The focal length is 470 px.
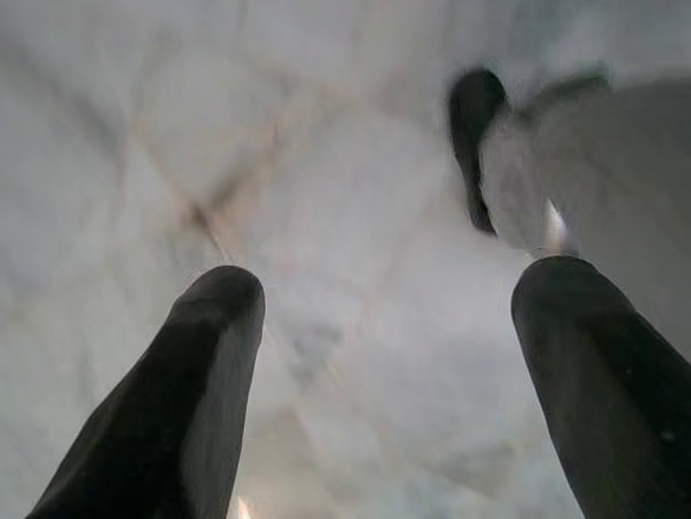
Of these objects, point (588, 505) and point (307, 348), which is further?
point (307, 348)

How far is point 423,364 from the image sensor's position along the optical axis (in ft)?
2.068

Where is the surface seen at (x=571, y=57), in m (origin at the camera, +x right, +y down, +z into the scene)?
(0.243, -0.218, 0.504)

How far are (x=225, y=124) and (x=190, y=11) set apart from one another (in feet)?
0.404

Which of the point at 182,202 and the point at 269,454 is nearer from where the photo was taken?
the point at 182,202

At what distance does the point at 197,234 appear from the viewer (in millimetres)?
598

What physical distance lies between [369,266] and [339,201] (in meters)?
0.090

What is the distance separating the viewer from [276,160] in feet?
1.843

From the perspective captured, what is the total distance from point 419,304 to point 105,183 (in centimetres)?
42.4

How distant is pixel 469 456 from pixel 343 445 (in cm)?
18.3

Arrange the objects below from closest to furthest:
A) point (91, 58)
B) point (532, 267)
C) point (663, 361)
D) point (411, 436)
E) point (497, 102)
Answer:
point (663, 361), point (532, 267), point (497, 102), point (91, 58), point (411, 436)

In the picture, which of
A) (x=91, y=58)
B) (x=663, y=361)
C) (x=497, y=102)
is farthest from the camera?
(x=91, y=58)

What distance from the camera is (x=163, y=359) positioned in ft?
0.223

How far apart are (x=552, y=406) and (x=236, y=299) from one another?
6.2 centimetres

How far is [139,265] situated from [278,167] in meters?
0.230

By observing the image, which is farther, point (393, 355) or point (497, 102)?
point (393, 355)

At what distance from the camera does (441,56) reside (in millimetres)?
515

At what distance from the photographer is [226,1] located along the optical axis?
0.513 m

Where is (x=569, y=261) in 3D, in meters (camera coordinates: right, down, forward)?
(0.046, 0.000, 0.096)

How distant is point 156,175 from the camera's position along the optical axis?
1.902 feet

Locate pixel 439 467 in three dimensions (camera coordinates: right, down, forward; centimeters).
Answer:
(13.8, 30.3, 67.4)

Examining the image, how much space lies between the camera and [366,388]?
64.5 centimetres

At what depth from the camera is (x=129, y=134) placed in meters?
0.568
